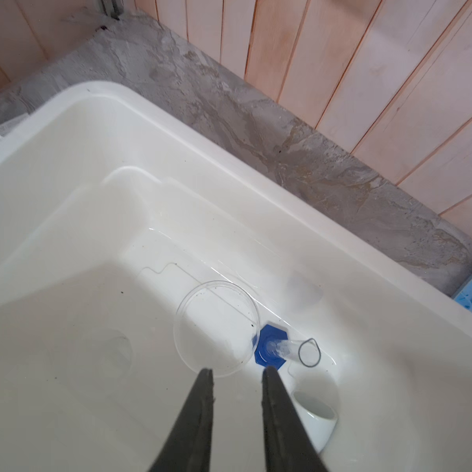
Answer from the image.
1. Someone sharing the camera's viewpoint is told to glance toward the small white dish at pixel (315, 412). With 12 o'clock straight ahead, should they glance nearer 3 o'clock or 9 o'clock?
3 o'clock
2. If something struck the white tub at pixel (164, 118) on its right as seen in the photo, would the white tub at pixel (164, 118) move toward the edge or the middle of the frame?
The edge
